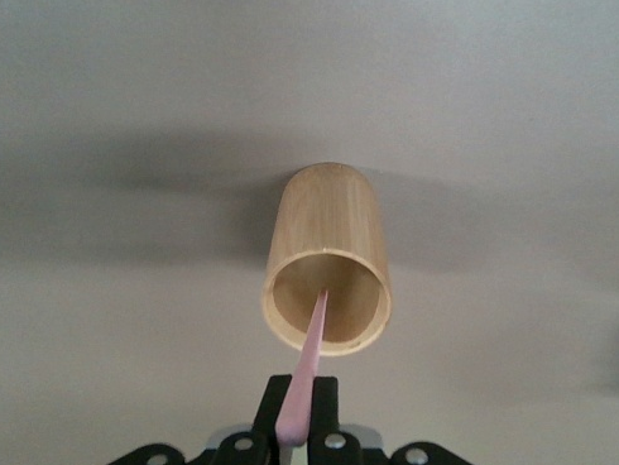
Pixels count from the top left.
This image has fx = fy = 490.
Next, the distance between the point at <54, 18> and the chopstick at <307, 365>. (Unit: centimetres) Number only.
30.6
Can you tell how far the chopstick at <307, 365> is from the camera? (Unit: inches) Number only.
6.5
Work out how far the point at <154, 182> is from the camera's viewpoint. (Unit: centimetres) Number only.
39.7
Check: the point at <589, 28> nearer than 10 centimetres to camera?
No.
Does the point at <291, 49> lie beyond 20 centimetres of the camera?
Yes.
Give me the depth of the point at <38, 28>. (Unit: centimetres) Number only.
33.8
